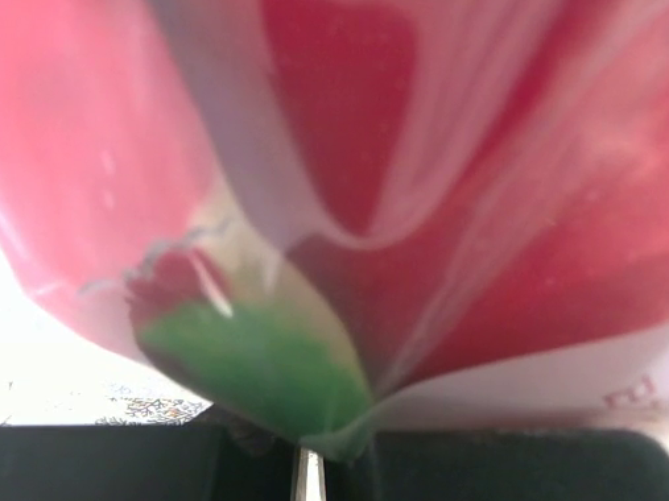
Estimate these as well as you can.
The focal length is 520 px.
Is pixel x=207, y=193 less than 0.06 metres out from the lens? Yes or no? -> No.
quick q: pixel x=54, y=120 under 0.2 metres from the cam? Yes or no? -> Yes.
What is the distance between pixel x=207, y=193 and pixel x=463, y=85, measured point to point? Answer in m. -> 0.068 metres.
